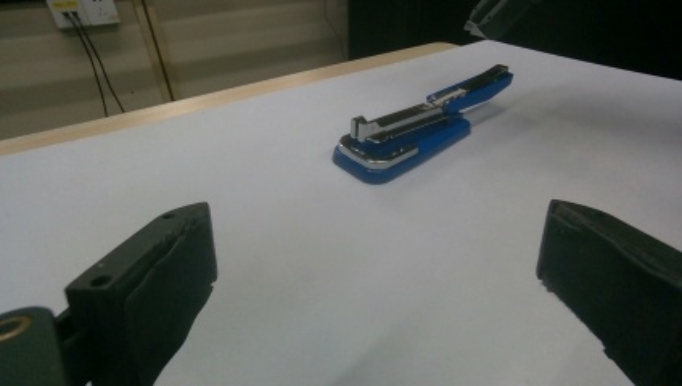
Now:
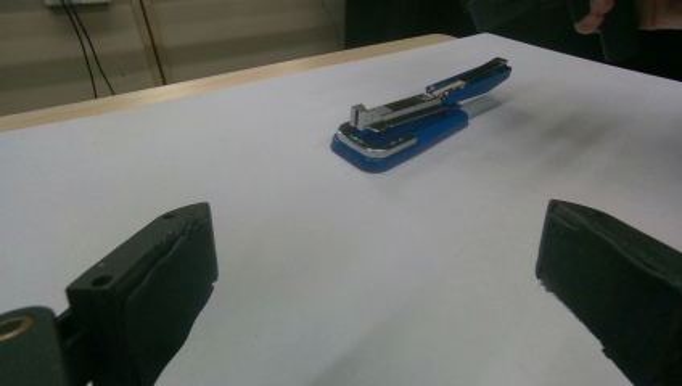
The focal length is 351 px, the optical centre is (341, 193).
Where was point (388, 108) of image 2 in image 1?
[388, 119]
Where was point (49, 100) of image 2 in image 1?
[61, 119]
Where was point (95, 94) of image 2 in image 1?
[106, 112]
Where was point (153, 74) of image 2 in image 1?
[161, 91]
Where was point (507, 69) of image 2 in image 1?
[509, 76]
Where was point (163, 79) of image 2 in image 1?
[171, 95]
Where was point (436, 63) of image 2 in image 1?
[438, 72]
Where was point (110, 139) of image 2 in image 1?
[115, 157]
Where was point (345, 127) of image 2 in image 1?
[345, 140]
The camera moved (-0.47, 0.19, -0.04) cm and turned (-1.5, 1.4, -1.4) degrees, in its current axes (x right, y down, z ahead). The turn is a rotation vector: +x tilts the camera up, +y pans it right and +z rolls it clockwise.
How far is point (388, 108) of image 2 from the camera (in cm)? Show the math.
Match in image 1: (388, 119)
Lens distortion: small
With the camera's turn undone = (388, 119) rotated by (1.5, -1.4, 1.4) degrees = (381, 111)
Shift in x = 381 - 388 = -7 px, too small to triangulate
Depth ≈ 27.8 cm
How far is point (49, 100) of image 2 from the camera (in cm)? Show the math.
Match in image 1: (61, 119)
Lens distortion: small
With the camera's turn undone = (61, 119) rotated by (1.5, -1.4, 1.4) degrees = (47, 101)
Shift in x = 47 - 49 = -2 px, too small to triangulate
Depth ≈ 112.7 cm
